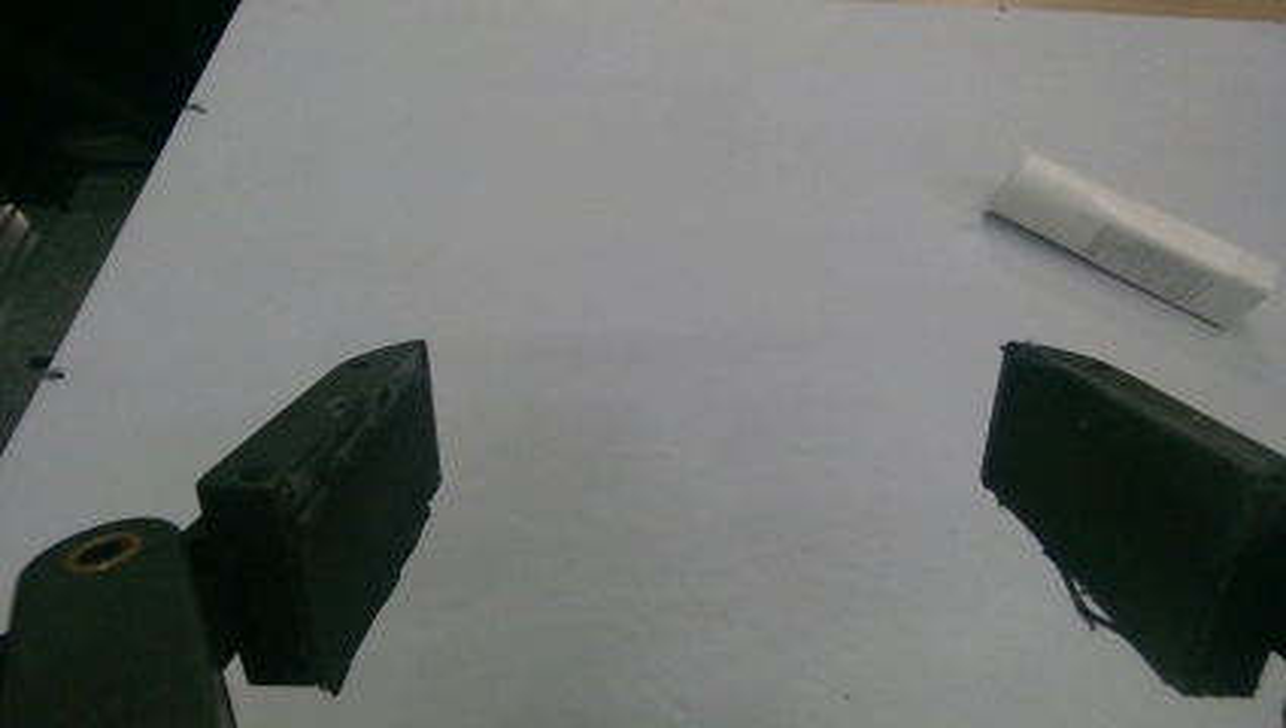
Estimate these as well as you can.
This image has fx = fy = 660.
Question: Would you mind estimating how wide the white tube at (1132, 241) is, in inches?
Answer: Around 1.0 in, I'd say.

